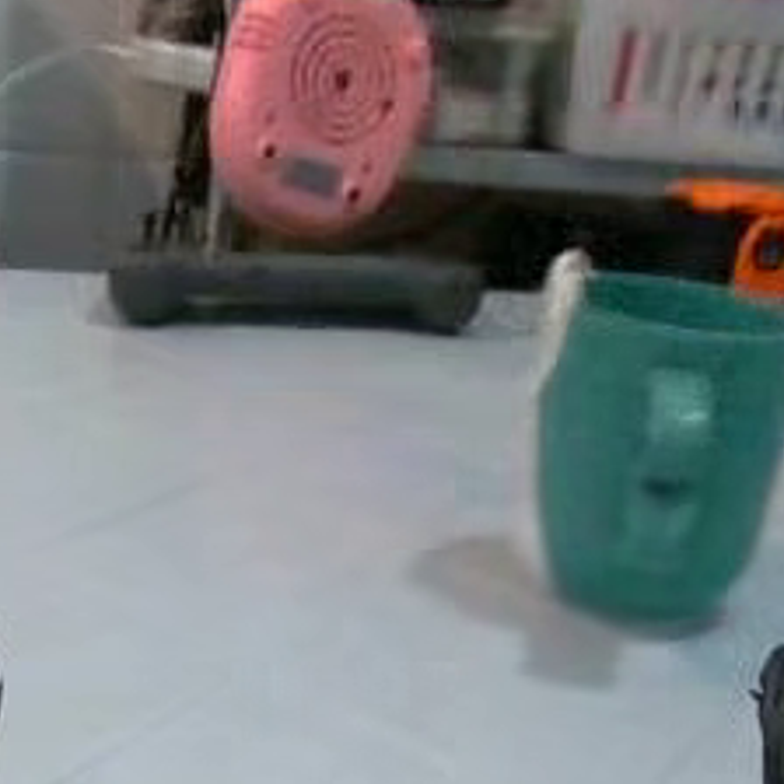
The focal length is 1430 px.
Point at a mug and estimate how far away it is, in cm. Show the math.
Pixel: (659, 442)
Opposite edges: (537, 430), (775, 474)
Size in the image = √((775 - 537)² + (474 - 430)²) = 242 px
True size ≈ 6.8 cm
Depth = focal length × true size / size in the image = 1430 × 6.8 / 242 = 40.2 cm
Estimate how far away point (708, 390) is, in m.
0.38
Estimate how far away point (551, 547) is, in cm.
42.3
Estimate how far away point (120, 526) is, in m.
0.48
